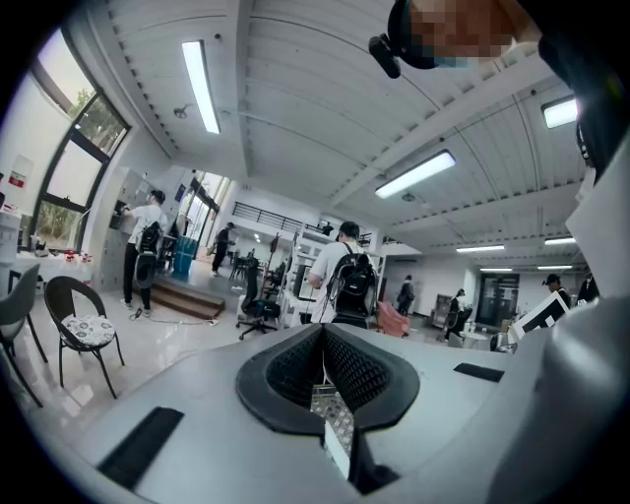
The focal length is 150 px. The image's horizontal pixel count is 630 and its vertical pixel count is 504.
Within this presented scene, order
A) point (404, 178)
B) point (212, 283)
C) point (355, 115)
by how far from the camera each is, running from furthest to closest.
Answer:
1. point (212, 283)
2. point (404, 178)
3. point (355, 115)

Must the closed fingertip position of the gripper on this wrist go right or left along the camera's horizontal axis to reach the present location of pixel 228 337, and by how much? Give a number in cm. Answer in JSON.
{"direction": "left", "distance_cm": 122.6}

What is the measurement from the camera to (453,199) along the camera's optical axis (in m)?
2.037

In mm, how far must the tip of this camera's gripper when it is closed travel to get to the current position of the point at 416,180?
2103

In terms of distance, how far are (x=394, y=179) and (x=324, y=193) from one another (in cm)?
175.9

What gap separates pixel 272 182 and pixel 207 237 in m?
3.892

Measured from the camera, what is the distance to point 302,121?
150.1 centimetres

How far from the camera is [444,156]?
1.059 meters

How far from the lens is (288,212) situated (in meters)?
5.561

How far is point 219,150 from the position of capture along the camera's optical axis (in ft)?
6.999

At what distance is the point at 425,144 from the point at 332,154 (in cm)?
128.6

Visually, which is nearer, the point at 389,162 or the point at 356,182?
the point at 389,162

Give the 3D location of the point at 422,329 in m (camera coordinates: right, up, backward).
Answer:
(3.564, -2.653, -4.129)

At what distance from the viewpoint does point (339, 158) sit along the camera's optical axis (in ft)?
6.789

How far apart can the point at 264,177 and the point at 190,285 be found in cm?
271.3

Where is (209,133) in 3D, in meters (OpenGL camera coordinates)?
(-1.793, 1.952, -1.730)

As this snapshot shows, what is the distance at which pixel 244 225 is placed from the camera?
16.476 feet

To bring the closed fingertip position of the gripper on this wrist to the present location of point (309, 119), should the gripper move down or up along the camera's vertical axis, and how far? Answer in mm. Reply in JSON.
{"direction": "up", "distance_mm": 1662}

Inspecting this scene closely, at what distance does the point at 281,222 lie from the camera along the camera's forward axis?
17.601 ft

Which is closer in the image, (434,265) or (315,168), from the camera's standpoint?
(315,168)

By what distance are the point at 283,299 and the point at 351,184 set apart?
2.357 m

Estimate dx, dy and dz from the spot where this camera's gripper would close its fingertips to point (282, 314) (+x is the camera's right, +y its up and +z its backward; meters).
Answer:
(-0.621, -1.015, -2.268)

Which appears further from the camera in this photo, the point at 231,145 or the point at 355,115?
the point at 231,145

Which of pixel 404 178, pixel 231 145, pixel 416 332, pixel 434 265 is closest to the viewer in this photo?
pixel 404 178

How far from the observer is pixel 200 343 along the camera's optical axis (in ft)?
4.347

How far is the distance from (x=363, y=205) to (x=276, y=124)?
2.417m

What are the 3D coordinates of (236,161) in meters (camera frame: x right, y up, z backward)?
(-1.593, 1.760, -2.443)
